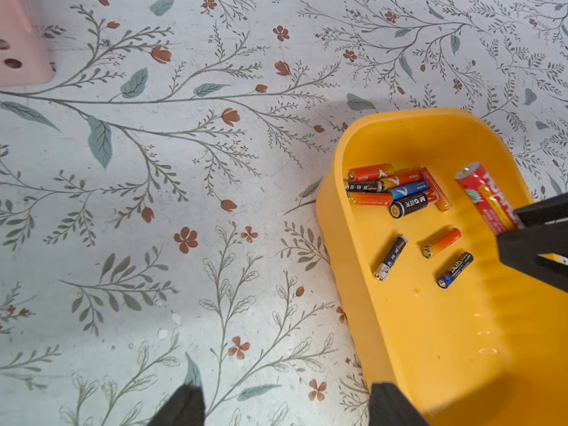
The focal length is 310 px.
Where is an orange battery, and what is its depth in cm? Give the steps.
Pixel: (442, 202)
Edge pixels: (421, 169), (447, 209)
Size in pixels = √((447 − 421)² + (209 − 169)²) = 48 px
Physical size ≈ 4.2 cm
Depth = focal length × physical size / size in pixels = 310 × 4.2 / 48 = 27.1 cm
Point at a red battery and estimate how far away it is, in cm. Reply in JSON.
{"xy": [500, 212], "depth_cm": 15.7}
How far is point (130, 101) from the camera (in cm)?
23.5
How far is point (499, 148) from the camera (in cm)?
24.1
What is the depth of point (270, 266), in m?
0.234
